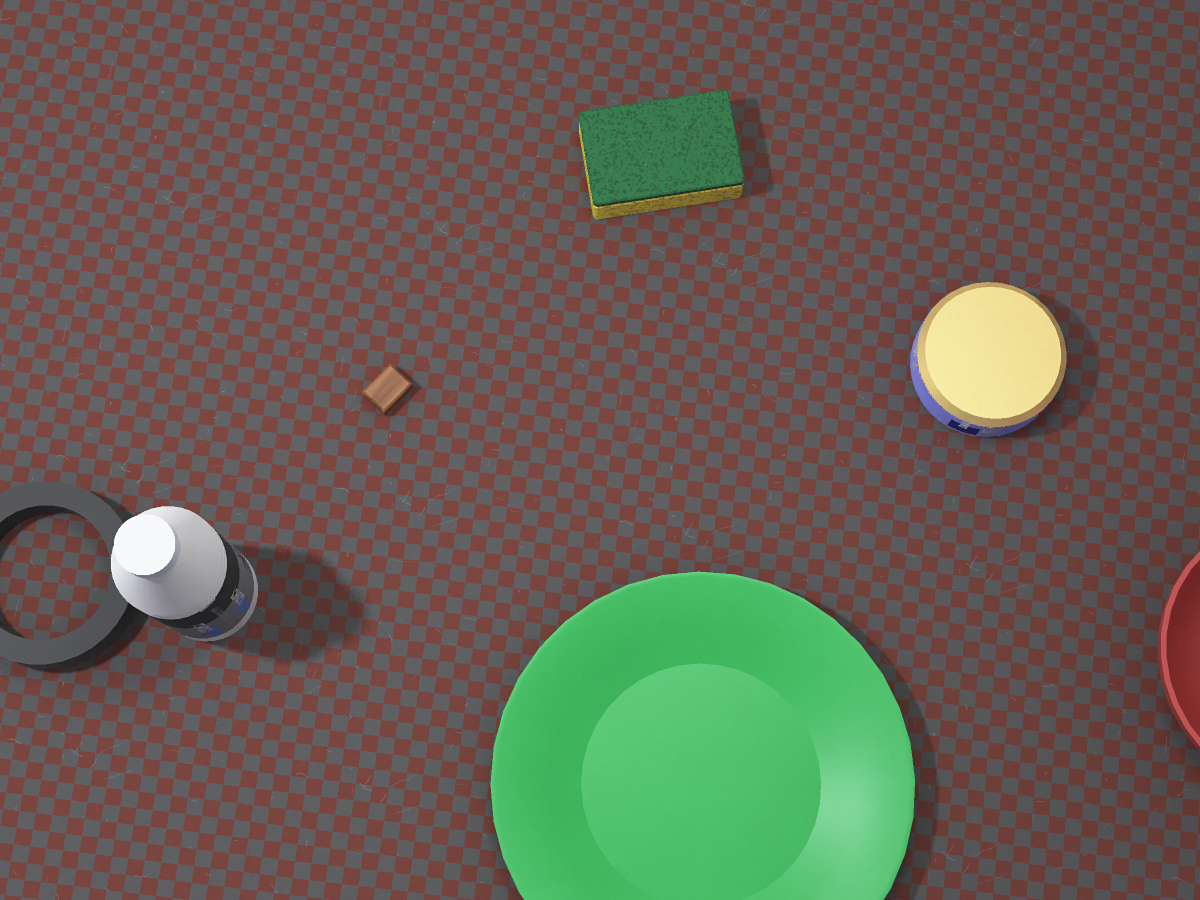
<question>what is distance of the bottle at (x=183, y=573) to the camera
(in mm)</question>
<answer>Its depth is about 1042 mm.</answer>
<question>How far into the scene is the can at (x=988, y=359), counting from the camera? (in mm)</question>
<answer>Roughly 1178 mm from the viewpoint.</answer>
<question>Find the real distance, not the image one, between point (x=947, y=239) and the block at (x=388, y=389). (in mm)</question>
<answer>Roughly 340 mm in a straight line.</answer>
